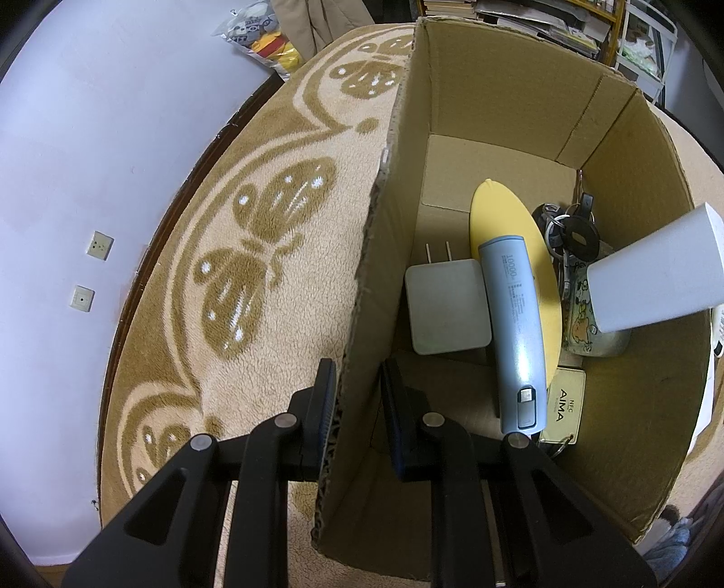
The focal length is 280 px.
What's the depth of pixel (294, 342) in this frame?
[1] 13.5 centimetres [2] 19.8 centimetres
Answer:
2
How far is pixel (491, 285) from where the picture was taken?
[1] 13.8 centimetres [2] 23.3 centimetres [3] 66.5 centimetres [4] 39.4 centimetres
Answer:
1
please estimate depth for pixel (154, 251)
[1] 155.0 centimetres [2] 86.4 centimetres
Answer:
2
